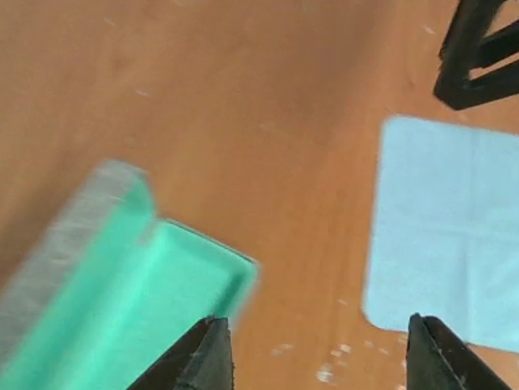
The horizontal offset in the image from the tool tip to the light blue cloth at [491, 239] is 10.3 cm to the right.
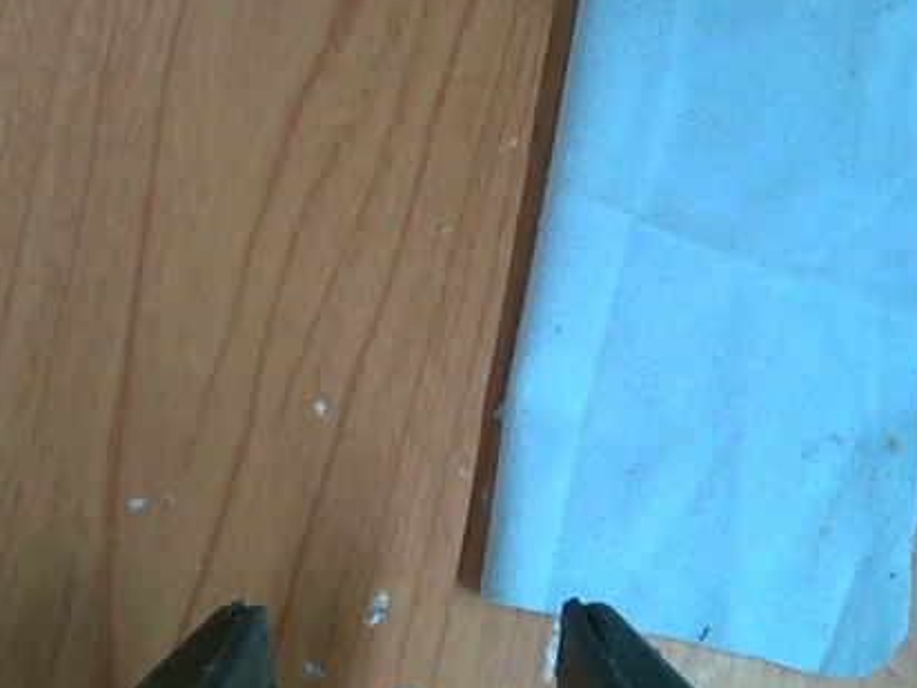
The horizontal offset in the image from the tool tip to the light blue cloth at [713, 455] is 4.6 cm to the right.
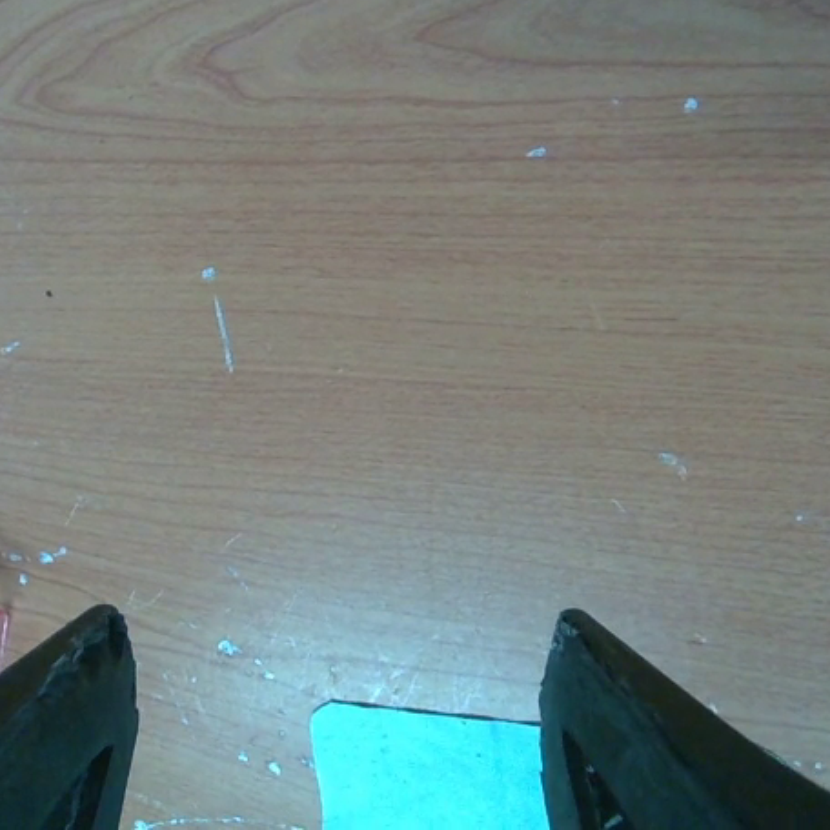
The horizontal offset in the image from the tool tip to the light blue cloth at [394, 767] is 1.8 cm to the right.
